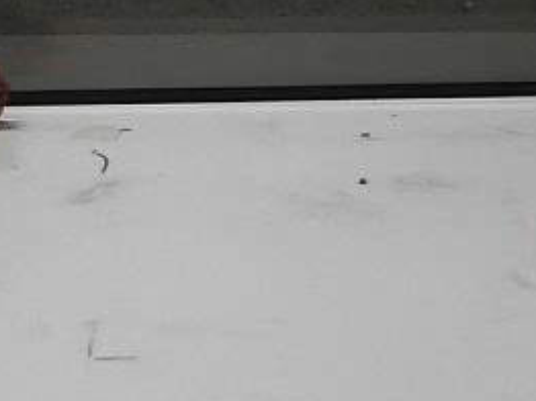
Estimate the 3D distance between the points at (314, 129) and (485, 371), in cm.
26.0
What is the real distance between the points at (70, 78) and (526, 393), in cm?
39.7
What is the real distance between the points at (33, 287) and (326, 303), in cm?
13.2
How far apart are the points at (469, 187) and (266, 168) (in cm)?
11.4
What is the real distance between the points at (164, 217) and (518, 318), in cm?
18.9
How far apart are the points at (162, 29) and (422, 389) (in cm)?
34.7
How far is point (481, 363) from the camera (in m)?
0.397
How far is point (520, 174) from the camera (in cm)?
55.3
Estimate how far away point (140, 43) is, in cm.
65.4
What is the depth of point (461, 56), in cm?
65.8
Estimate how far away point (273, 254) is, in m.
0.479
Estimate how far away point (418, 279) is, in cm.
45.5
